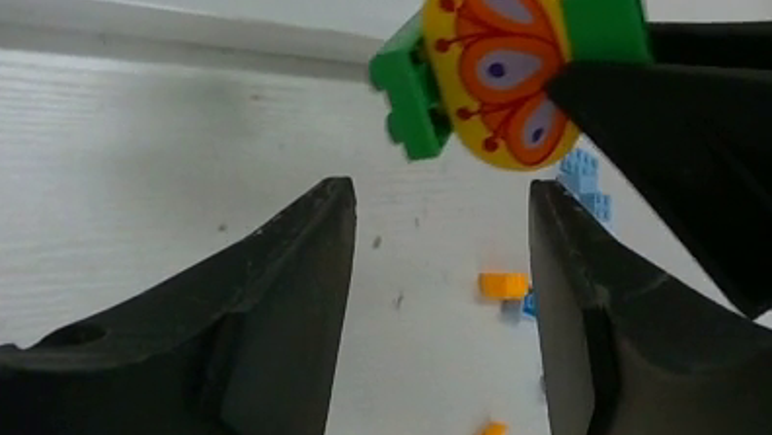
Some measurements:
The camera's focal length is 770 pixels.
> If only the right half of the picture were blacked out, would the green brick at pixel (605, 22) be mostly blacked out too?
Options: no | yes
yes
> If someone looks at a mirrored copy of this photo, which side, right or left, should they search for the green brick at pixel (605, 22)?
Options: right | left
left
